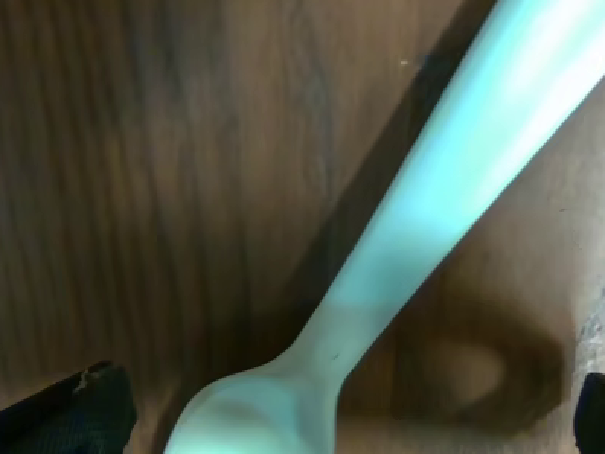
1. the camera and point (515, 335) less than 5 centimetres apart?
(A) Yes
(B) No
B
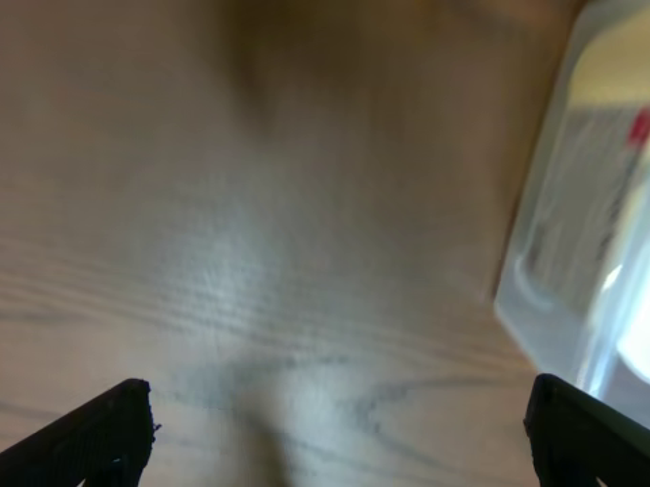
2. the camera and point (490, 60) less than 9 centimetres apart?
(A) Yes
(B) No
B
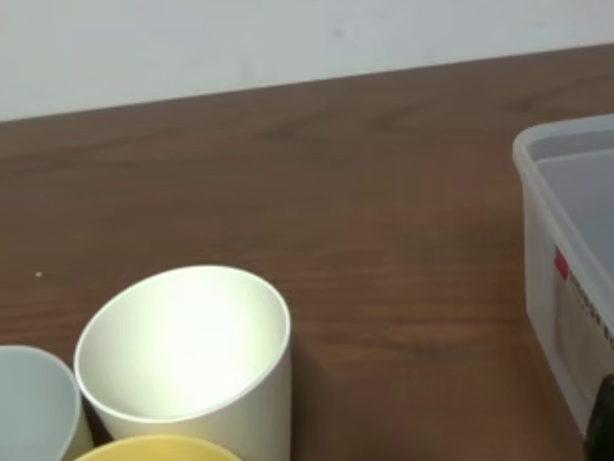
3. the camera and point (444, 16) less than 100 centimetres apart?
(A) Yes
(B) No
A
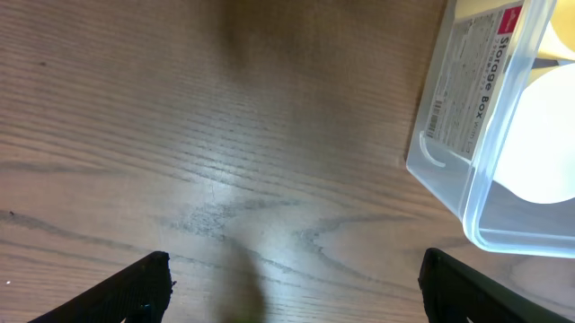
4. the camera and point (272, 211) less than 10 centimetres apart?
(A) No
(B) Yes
A
